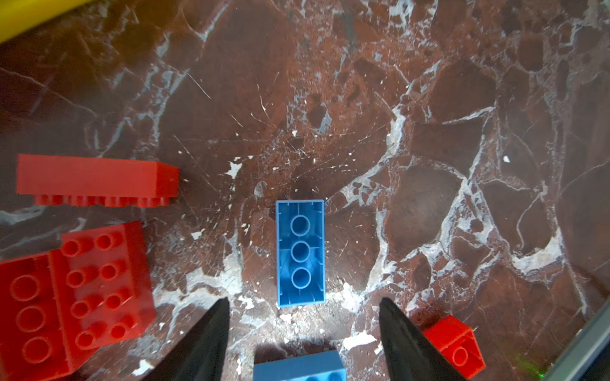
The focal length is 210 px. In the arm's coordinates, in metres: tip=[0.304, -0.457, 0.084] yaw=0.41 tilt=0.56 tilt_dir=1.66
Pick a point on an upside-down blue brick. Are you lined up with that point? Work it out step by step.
Upside-down blue brick: at (300, 252)
Where the gripper would land: (290, 275)
Gap right in the image ≈ 0.008 m
Gap up in the image ≈ 0.013 m
Image right, in the arm's axes = (cos(yaw), sin(yaw)) = (cos(0.41), sin(0.41)) = (0.917, 0.399)
Image up, in the arm's axes = (-sin(yaw), cos(yaw)) = (-0.399, 0.917)
Move = gap right * image right + gap up * image up = 0.008 * (0.917, 0.399) + 0.013 * (-0.399, 0.917) = (0.002, 0.015) m
Goal = tip + move = (0.304, -0.457) + (0.002, 0.015) = (0.306, -0.442) m
Length of the move = sqrt(0.002^2 + 0.015^2) = 0.015 m
Lined up (within 0.02 m)? 0.015 < 0.02, so yes
